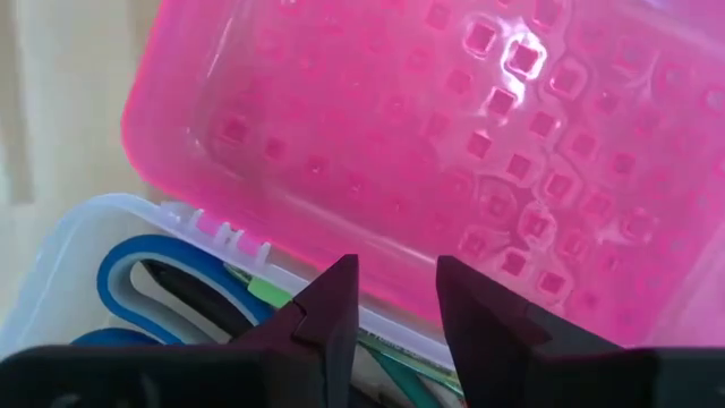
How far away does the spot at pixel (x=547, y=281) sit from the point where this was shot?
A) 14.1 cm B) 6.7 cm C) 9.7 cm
A
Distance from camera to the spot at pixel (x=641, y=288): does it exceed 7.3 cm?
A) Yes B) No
A
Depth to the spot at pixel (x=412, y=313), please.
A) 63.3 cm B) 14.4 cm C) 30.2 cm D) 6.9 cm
B
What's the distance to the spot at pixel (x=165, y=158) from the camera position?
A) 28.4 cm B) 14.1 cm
B
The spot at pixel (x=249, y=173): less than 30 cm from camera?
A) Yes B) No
A
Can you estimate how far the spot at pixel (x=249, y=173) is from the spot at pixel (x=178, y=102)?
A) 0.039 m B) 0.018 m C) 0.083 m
A
